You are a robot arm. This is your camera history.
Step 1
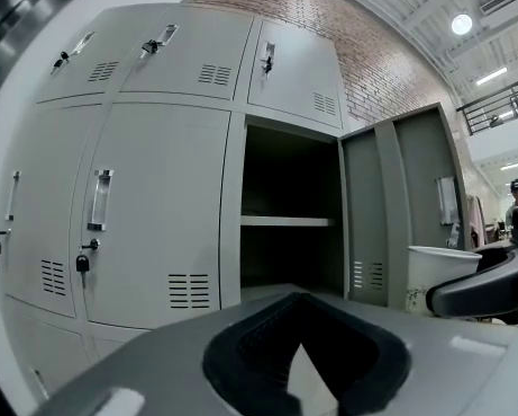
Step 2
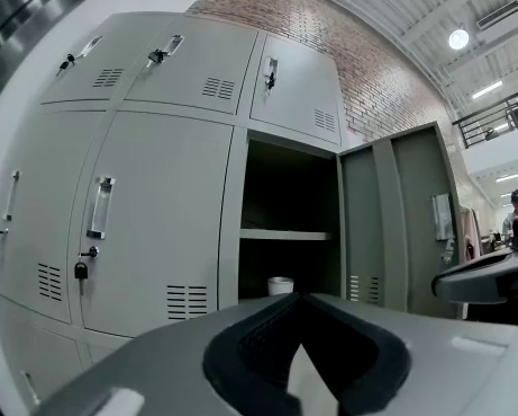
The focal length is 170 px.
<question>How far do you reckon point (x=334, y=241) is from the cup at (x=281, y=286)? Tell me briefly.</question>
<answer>That's roughly 7.3 inches.</answer>
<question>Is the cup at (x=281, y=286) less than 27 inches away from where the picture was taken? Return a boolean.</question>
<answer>true</answer>
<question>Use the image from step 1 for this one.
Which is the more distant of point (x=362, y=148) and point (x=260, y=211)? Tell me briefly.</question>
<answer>That would be point (x=260, y=211).</answer>
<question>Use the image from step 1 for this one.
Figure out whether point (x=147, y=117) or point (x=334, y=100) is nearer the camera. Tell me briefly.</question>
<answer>Point (x=147, y=117) is the nearer one.</answer>
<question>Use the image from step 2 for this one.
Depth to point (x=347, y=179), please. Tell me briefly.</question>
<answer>15.3 inches or so.</answer>
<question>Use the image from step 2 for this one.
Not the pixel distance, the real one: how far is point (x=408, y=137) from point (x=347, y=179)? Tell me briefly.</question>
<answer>roughly 7.0 inches</answer>
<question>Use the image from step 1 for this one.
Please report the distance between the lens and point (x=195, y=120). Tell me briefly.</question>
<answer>That's 12.4 inches.</answer>
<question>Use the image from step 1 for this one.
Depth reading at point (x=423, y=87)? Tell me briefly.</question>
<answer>It's about 56.9 inches away.</answer>
